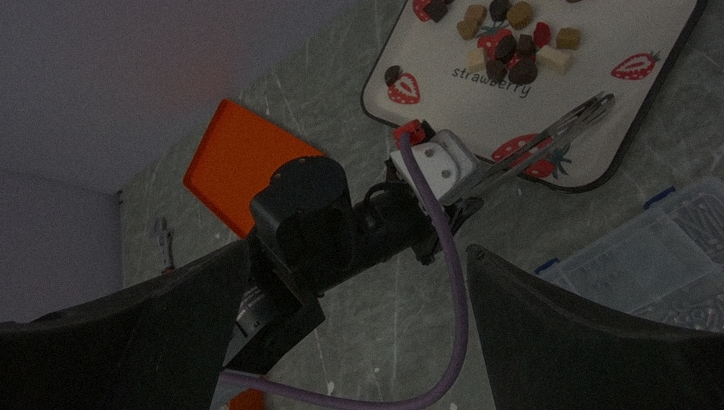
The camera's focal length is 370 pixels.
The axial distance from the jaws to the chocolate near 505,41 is 0.377 m.
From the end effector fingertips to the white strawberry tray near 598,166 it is 0.359 m.
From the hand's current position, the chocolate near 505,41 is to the right.
